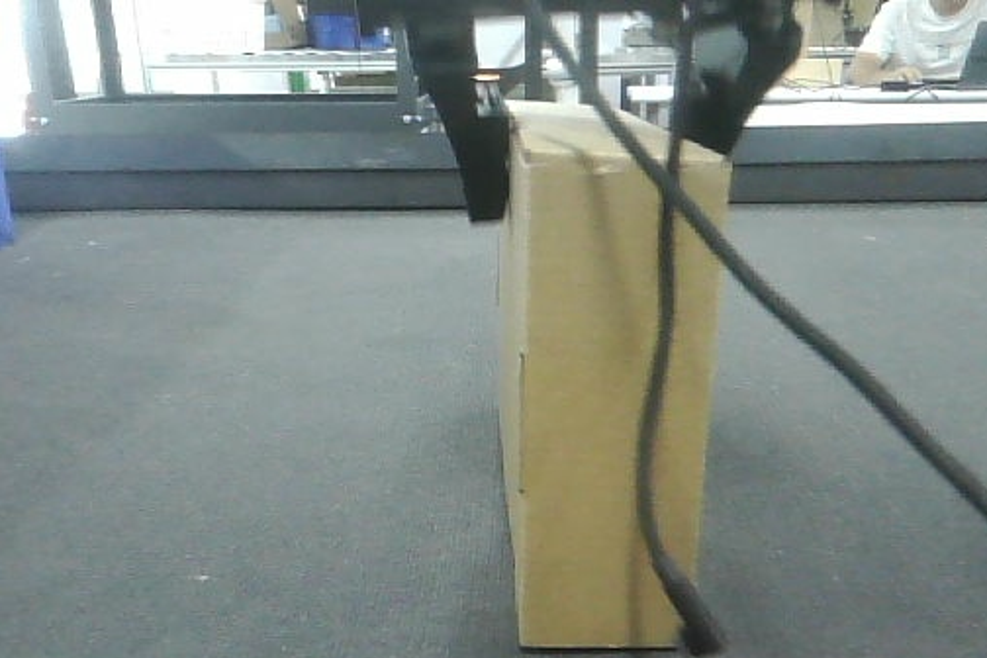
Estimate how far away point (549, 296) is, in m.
0.26
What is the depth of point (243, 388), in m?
0.57
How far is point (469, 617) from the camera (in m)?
0.34
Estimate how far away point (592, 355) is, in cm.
26.9
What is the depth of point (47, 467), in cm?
47.1
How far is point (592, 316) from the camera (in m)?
0.26
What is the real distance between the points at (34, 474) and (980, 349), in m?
0.55
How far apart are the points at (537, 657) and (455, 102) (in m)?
0.19
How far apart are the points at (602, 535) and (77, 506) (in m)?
0.26
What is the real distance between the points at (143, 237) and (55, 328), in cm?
33.6
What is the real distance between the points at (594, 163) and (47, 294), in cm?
66.9
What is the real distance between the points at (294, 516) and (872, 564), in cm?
23.5
